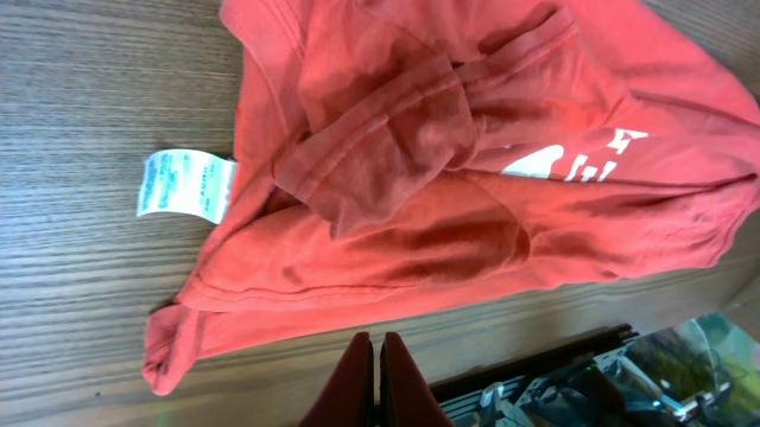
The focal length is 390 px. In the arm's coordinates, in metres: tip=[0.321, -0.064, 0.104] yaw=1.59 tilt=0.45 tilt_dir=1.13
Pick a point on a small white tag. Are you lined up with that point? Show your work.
Small white tag: at (185, 187)
Going straight down, the gripper lands at: (294, 175)
Offset right in the picture ~ -0.045 m
Offset up in the picture ~ -0.011 m
Picture right, in the arm's axes = (cos(yaw), sin(yaw)) = (cos(1.59), sin(1.59)) = (-0.019, 1.000)
Picture up, in the arm's axes = (-sin(yaw), cos(yaw)) = (-1.000, -0.019)
Move = offset right * picture right + offset up * picture up = -0.045 * (-0.019, 1.000) + (-0.011) * (-1.000, -0.019) = (0.012, -0.045) m
New position = tip + move = (0.321, -0.064) + (0.012, -0.045) = (0.333, -0.109) m
Distance to move = sqrt(0.012**2 + (-0.045)**2) = 0.047 m
Lined up (within 0.02 m)? 0.047 >= 0.02, so no
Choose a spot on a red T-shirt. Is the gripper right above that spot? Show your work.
Red T-shirt: at (595, 155)
Going straight down, the gripper lands at: (294, 175)
Offset right in the picture ~ 0.221 m
Offset up in the picture ~ -0.049 m, ignoring height (the point only appears above the landing spot because of the viewpoint)
Picture right, in the arm's axes = (cos(yaw), sin(yaw)) = (cos(1.59), sin(1.59)) = (-0.019, 1.000)
Picture up, in the arm's axes = (-sin(yaw), cos(yaw)) = (-1.000, -0.019)
Move = offset right * picture right + offset up * picture up = 0.221 * (-0.019, 1.000) + (-0.049) * (-1.000, -0.019) = (0.045, 0.222) m
New position = tip + move = (0.321, -0.064) + (0.045, 0.222) = (0.366, 0.158) m
Distance to move = sqrt(0.045**2 + 0.222**2) = 0.227 m
Lined up (within 0.02 m)? 0.227 >= 0.02, so no
